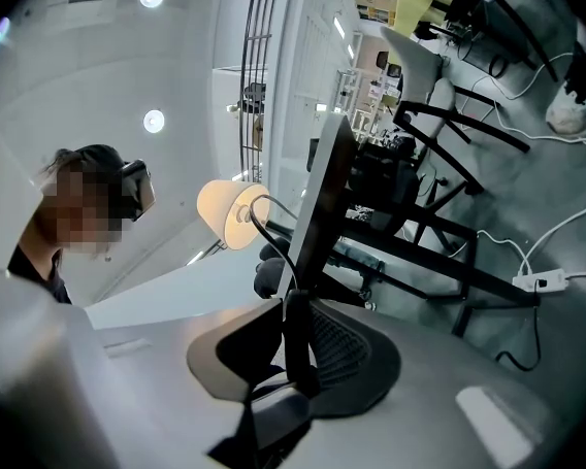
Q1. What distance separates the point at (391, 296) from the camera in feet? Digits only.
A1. 3.7

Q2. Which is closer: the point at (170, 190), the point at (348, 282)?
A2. point at (348, 282)

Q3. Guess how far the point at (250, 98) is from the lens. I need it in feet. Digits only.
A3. 8.8

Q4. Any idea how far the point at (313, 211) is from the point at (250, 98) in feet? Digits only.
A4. 13.2

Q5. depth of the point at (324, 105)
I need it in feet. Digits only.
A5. 10.0

